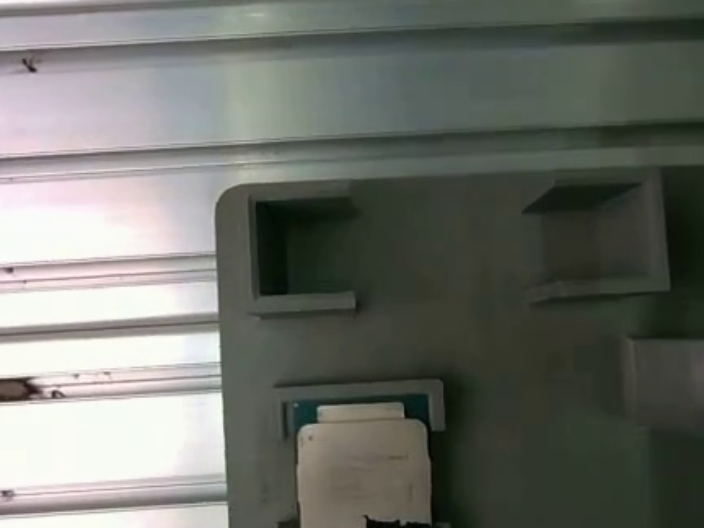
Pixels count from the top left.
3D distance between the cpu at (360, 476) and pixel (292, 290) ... 68 millimeters
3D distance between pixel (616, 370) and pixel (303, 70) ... 156 millimeters
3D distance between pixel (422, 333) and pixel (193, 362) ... 82 millimeters
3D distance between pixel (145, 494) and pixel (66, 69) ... 158 millimeters
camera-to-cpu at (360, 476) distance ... 206 millimeters
